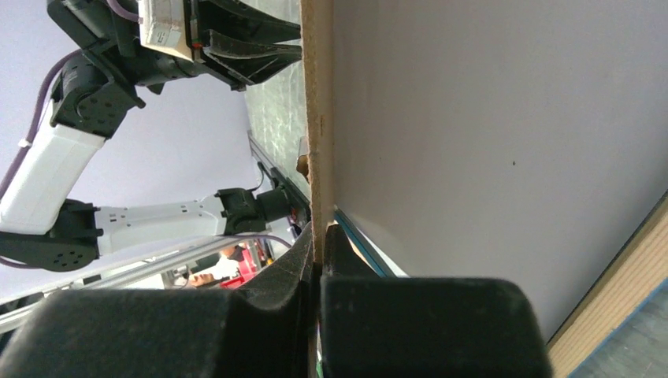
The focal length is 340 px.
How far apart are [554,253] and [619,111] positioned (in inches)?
3.64

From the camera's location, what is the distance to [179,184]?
2.914ft

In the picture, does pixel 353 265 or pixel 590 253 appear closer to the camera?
pixel 353 265

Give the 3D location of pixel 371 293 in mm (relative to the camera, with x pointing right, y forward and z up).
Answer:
(3, 33, -10)

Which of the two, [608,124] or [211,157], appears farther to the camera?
[211,157]

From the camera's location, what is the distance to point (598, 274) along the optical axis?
0.189m

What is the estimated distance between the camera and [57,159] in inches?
15.79

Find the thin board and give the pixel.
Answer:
[317,118]

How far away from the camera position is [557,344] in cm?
22.5

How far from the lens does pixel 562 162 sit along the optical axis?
18.8 cm

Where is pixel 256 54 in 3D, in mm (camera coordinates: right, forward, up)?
(-88, 358, 139)

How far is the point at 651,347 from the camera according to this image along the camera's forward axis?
176 mm

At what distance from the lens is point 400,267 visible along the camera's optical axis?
1.280 ft

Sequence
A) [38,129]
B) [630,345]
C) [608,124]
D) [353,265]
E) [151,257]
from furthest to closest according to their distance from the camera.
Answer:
[151,257] > [38,129] > [630,345] > [608,124] > [353,265]

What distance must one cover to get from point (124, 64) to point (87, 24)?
0.159 feet

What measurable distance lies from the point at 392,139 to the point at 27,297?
0.953m

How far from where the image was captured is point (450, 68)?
9.38 inches

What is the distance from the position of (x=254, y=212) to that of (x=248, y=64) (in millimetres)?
336
